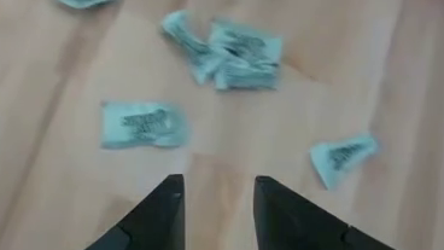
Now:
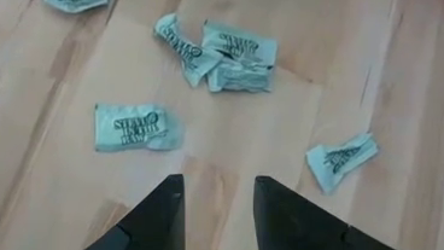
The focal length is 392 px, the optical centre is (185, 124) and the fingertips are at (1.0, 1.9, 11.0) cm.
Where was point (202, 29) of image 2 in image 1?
[209, 26]
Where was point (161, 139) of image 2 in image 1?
[168, 136]
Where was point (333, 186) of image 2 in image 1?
[336, 183]
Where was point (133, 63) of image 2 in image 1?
[140, 60]
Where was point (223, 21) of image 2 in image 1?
[230, 18]
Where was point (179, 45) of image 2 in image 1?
[186, 42]
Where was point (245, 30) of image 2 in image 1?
[251, 28]
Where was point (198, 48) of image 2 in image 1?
[205, 46]
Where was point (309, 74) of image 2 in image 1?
[312, 72]
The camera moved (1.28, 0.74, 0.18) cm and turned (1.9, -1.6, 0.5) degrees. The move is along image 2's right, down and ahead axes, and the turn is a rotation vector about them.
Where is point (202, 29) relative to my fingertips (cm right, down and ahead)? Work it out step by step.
Same point in image 1: (209, 26)
Lens distortion: small
Corrected for the turn = (209, 26) rotated by (-1.9, 1.6, -0.5) degrees = (219, 39)
Parallax in x = 219 - 202 = 17 px
Pixels from centre = 219 - 185 = 34 px
Depth = (focal length × move right - pixels from centre × move ahead) / parallax = (392 × 1.28 - 34 × 0.18) / 17 = (501.76 - 6.12) / 17 = 495.64 / 17 = 29.2 cm
Right of the camera = (x - centre x) × depth / focal length = (202 - 185) × 29.2 / 392 = 1.3 cm
Down from the camera = (y - centre y) × depth / focal length = (29 - 124) × 29.2 / 392 = -7.1 cm
From the fingertips = (right, down, depth) - fingertips = (1.3, -7.1, 29.2) - (1.0, 1.9, 11.0) = (0.3, -9.0, 18.2) cm
Is that point where the fingertips would close? no
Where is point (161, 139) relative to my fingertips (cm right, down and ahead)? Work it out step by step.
Same point in image 1: (168, 136)
Lens distortion: small
Corrected for the turn = (168, 136) rotated by (-1.9, 1.6, -0.5) degrees = (179, 149)
Parallax in x = 179 - 161 = 18 px
Pixels from centre = 179 - 185 = -6 px
Depth = (focal length × move right - pixels from centre × move ahead) / parallax = (392 × 1.28 - (-6) × 0.18) / 18 = (501.76 - (-1.08)) / 18 = 502.84 / 18 = 27.9 cm
Right of the camera = (x - centre x) × depth / focal length = (161 - 185) × 27.9 / 392 = -1.7 cm
Down from the camera = (y - centre y) × depth / focal length = (139 - 124) × 27.9 / 392 = 1.1 cm
From the fingertips = (right, down, depth) - fingertips = (-1.7, 1.1, 27.9) - (1.0, 1.9, 11.0) = (-2.7, -0.8, 16.9) cm
Is that point where the fingertips would close? no
